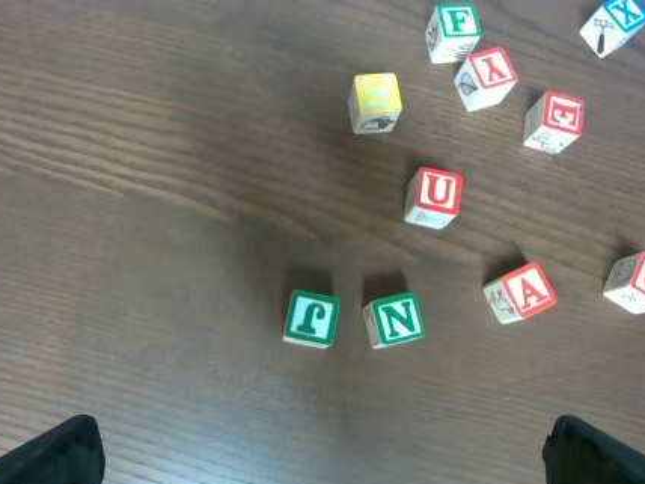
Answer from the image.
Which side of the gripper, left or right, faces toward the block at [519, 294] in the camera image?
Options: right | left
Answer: right
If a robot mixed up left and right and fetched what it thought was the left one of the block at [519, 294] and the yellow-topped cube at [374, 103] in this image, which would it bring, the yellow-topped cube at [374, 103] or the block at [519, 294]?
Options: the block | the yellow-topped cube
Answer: the block
